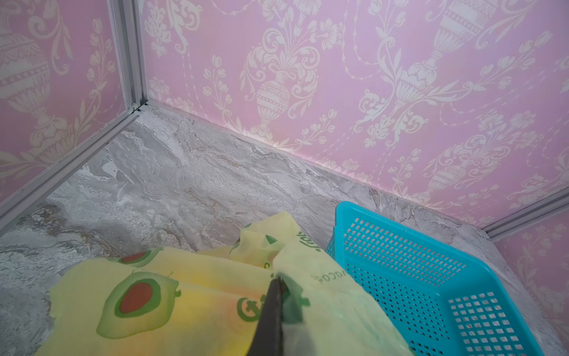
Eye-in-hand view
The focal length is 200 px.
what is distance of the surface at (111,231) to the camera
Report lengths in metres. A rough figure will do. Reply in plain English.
The estimated depth of the surface at (111,231) from the camera is 0.29 m.
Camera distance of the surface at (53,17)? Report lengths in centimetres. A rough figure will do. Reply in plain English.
From the viewpoint of this photo, the surface at (53,17) is 29 cm away.
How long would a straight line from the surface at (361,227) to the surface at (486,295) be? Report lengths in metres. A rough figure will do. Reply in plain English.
The distance from the surface at (361,227) to the surface at (486,295) is 0.26 m.
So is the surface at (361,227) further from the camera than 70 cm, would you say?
Nope.
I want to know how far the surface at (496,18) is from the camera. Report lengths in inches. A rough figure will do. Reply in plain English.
The camera sees the surface at (496,18) at a depth of 14 in.
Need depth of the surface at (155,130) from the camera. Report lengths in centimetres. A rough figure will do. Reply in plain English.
The surface at (155,130) lies at roughly 44 cm from the camera.
